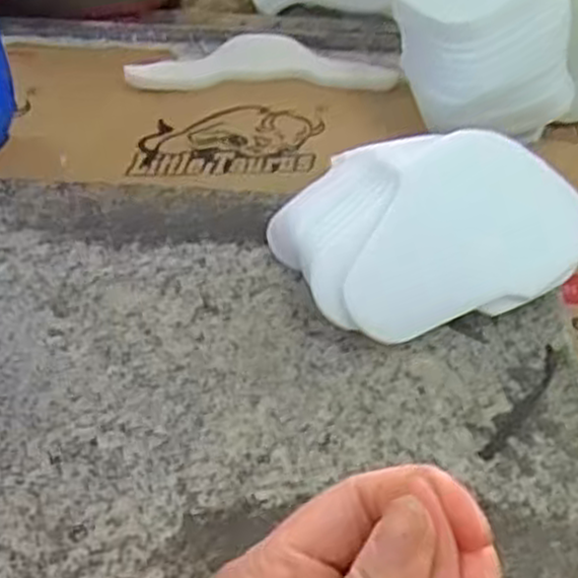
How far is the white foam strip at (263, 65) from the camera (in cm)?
71.3
